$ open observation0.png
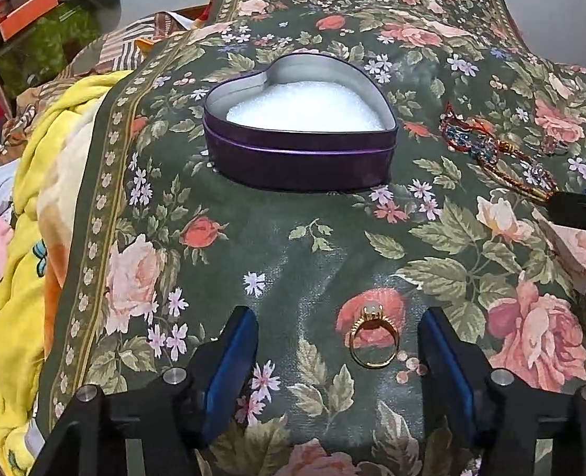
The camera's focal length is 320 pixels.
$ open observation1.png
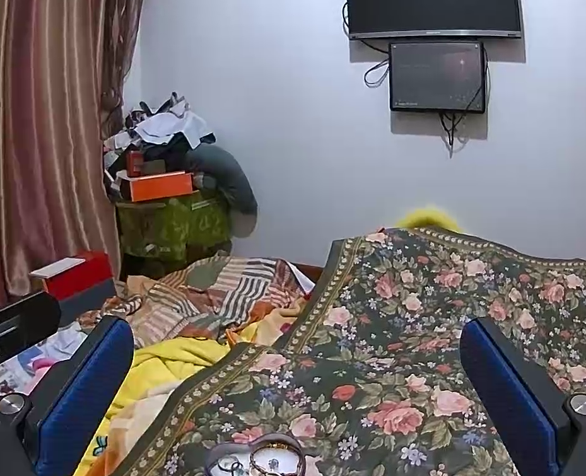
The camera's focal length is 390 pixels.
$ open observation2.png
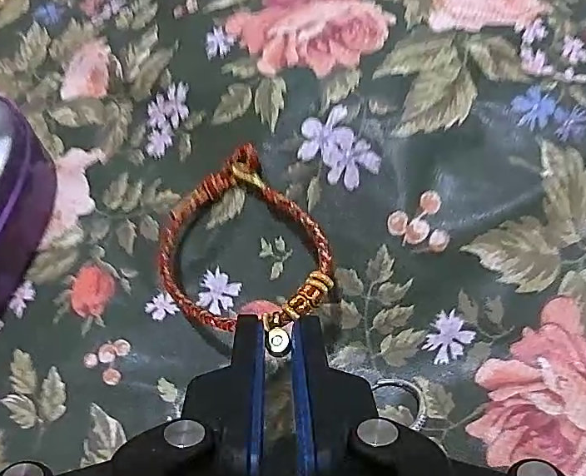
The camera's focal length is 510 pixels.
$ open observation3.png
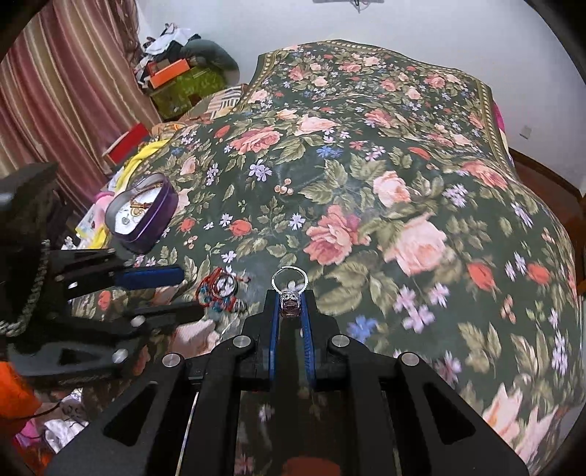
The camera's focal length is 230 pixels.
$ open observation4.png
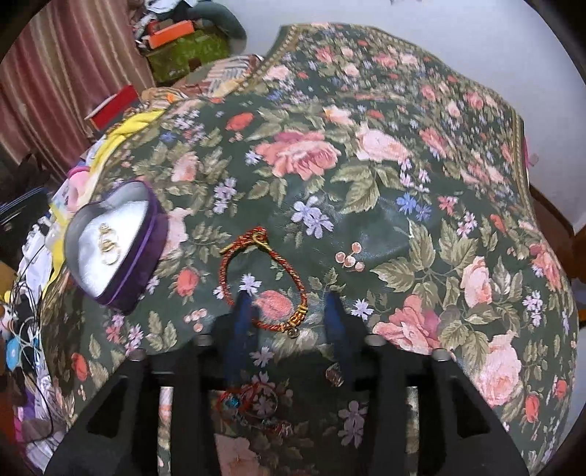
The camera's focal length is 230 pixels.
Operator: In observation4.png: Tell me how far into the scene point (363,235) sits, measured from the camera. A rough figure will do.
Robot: 14 cm
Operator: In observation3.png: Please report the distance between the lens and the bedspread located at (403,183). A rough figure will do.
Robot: 17 cm
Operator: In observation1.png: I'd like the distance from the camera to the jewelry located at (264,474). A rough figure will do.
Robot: 33 cm
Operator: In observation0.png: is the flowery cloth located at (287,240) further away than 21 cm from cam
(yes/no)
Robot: no
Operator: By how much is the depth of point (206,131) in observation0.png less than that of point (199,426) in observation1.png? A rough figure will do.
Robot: 27 cm
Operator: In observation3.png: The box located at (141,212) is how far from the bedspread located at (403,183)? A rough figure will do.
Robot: 27 cm
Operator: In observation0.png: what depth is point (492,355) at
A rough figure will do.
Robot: 10 cm
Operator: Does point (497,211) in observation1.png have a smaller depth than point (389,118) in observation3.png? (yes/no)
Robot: no
